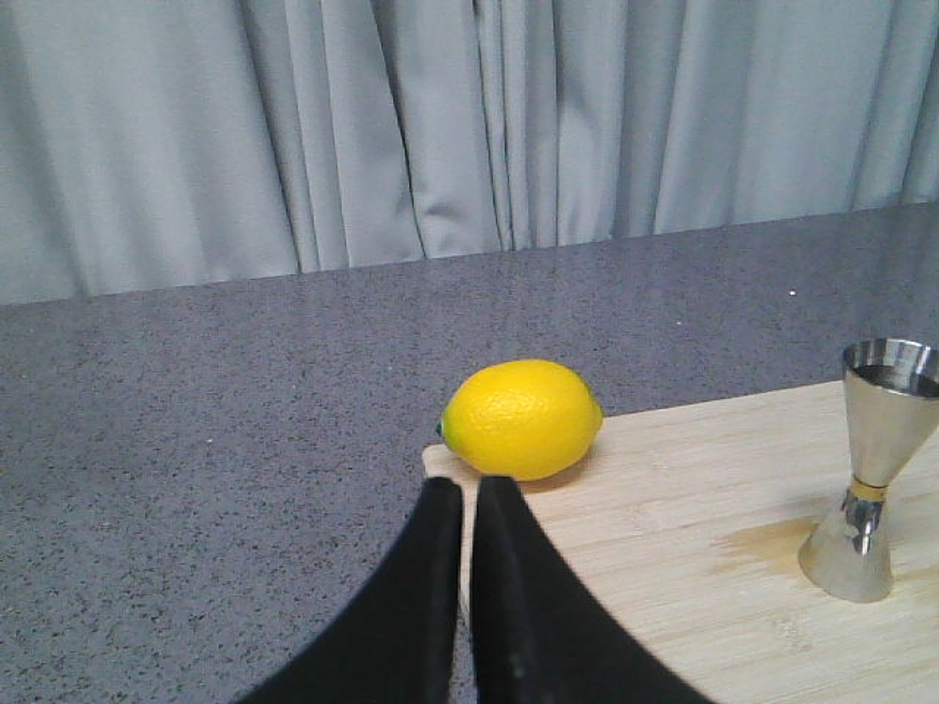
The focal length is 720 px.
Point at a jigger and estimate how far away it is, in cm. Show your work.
Pixel: (876, 468)
Opposite edges: (843, 598), (901, 339)
Apparent span = sqrt((901 - 843)^2 + (598 - 339)^2) = 265 px
Actual span ≈ 12.3 cm
Distance from the camera = focal length * actual span / apparent span = 720 * 12.3 / 265 = 33.4 cm
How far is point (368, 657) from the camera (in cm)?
6.7
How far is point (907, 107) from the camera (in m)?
0.802
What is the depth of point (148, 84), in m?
0.600
